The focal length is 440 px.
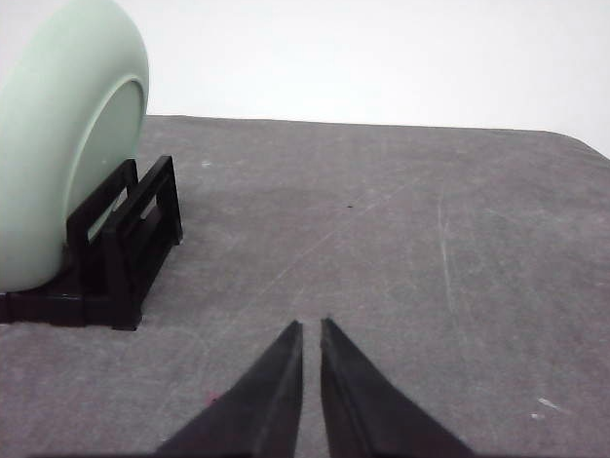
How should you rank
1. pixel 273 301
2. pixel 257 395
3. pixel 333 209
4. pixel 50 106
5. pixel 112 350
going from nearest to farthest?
pixel 257 395
pixel 50 106
pixel 112 350
pixel 273 301
pixel 333 209

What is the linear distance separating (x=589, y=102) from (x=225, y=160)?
57.6 cm

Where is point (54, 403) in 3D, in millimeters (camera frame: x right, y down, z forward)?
(-138, 96, 245)

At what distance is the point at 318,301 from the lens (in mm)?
328

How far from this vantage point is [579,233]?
43.3 centimetres

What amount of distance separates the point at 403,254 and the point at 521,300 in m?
0.099

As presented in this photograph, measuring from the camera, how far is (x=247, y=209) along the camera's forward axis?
44.7 cm

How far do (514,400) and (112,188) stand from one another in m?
0.293

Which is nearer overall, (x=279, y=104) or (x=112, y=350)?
(x=112, y=350)

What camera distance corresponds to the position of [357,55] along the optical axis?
662mm

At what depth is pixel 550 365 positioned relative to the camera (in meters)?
0.284

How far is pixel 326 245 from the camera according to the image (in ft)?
1.300

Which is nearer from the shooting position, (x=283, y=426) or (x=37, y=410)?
(x=283, y=426)

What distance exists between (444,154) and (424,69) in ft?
0.505

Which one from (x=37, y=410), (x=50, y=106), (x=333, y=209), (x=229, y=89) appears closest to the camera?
(x=50, y=106)

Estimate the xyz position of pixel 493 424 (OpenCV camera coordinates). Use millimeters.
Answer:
(105, 109, 245)

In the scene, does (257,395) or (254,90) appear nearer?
(257,395)

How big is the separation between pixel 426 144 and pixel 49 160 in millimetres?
521

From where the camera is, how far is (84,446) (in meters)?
0.224

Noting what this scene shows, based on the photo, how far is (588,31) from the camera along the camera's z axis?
0.640m

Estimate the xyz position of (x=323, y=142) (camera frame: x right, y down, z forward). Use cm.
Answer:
(2.6, -12.3, 62.6)

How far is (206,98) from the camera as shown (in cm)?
69.5

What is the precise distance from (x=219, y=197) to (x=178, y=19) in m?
0.331
